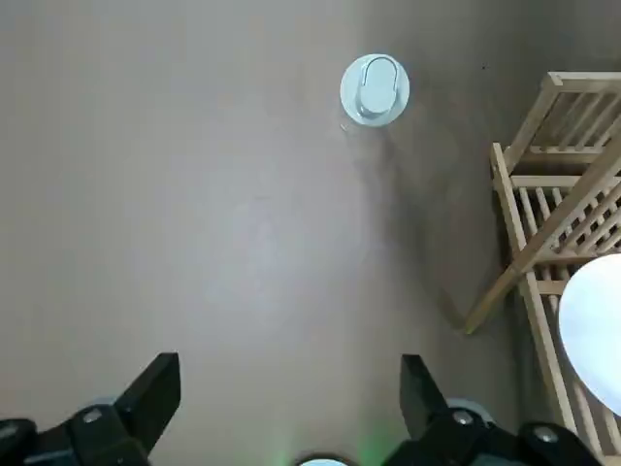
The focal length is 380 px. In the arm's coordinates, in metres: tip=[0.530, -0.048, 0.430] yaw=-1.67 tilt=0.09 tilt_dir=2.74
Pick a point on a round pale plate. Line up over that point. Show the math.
Round pale plate: at (589, 315)
Spot straight below the gripper: (318, 212)
Error right in the image ≈ 0.305 m
Error up in the image ≈ -0.091 m
Image right, in the arm's axes = (cos(yaw), sin(yaw)) = (cos(-1.67), sin(-1.67)) = (-0.099, -0.995)
Image up, in the arm's axes = (-sin(yaw), cos(yaw)) = (0.995, -0.099)
Move = error right × image right + error up × image up = 0.305 × (-0.099, -0.995) + (-0.091) × (0.995, -0.099) = (-0.121, -0.294) m
Target = tip + move = (0.530, -0.048) + (-0.121, -0.294) = (0.409, -0.342) m
Distance to move = √((-0.121)² + (-0.294)²) = 0.318 m
Lined up to begin with (within 0.02 m)? 0.318 ≥ 0.02, so no
